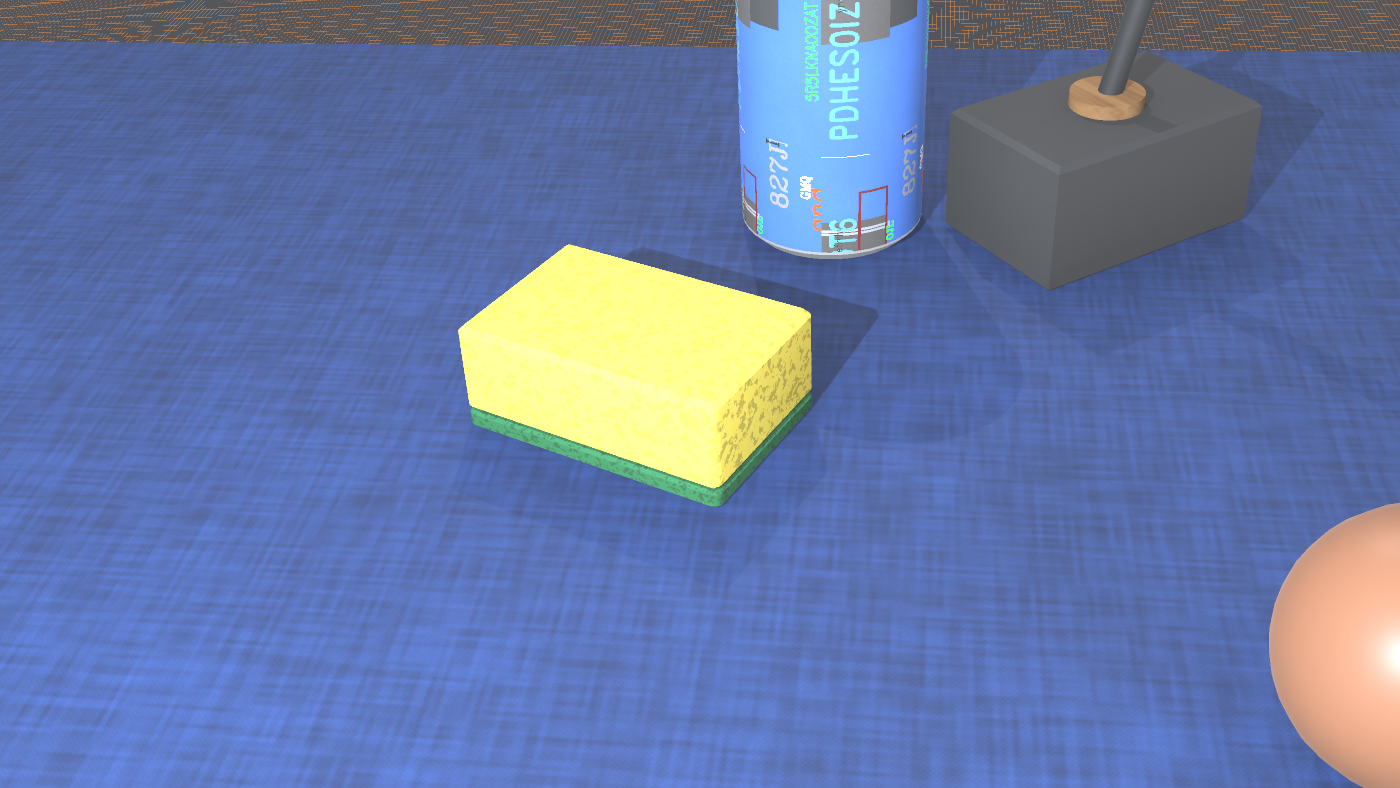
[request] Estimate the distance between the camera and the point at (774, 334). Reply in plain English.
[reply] In this image, the depth of the point at (774, 334) is roughly 47.3 cm.
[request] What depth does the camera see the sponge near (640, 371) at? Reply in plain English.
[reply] The sponge near (640, 371) appears at a camera distance of 46.0 cm.
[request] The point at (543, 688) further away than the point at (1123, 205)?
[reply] no
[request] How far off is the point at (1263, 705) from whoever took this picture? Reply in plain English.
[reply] The camera sees the point at (1263, 705) at a depth of 39.4 cm.
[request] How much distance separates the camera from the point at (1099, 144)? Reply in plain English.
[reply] Measured from the camera, the point at (1099, 144) is 53.8 cm away.
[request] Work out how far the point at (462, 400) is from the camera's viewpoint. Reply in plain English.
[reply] The z-distance from the camera to the point at (462, 400) is 51.6 cm.
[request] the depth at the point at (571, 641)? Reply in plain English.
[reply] The range from the camera to the point at (571, 641) is 42.3 cm.
